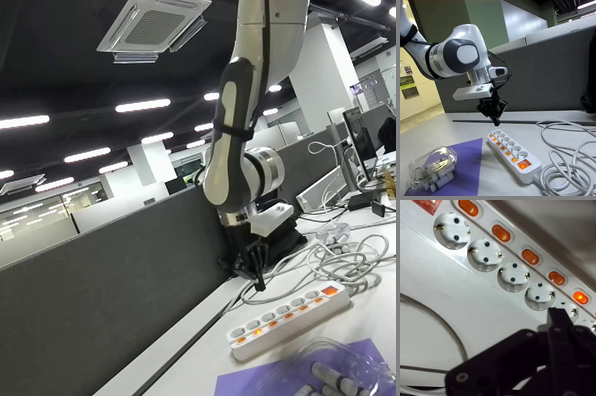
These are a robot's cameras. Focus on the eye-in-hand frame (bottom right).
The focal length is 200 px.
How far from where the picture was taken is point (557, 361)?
0.087m

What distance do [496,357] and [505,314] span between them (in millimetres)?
212

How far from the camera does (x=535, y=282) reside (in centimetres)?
23.9

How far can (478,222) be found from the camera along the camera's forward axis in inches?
8.66

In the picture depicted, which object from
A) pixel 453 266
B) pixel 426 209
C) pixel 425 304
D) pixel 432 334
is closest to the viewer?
pixel 426 209

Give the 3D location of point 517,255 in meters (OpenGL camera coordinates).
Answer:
(0.023, 0.049, -0.231)

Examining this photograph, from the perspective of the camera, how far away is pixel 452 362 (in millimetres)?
361

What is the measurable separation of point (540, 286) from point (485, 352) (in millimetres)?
173

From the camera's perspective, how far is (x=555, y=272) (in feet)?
0.764

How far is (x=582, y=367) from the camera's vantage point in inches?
3.66

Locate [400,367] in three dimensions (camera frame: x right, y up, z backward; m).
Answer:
(-0.171, -0.124, -0.377)

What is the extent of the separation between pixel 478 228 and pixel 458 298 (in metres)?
0.120

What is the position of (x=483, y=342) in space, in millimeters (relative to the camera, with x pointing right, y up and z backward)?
(-23, -75, -339)

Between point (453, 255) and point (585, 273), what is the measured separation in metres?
0.175

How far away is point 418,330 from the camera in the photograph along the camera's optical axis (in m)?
0.336

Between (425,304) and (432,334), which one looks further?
(432,334)

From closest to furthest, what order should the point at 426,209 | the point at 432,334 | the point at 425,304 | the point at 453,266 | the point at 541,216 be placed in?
the point at 426,209
the point at 541,216
the point at 453,266
the point at 425,304
the point at 432,334

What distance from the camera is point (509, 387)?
105mm

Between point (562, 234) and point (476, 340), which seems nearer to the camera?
point (562, 234)

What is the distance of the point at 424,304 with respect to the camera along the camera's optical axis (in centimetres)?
31.6

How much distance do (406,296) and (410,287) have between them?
0.056 ft

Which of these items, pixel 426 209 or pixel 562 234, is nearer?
pixel 426 209

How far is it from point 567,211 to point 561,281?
8.5 cm
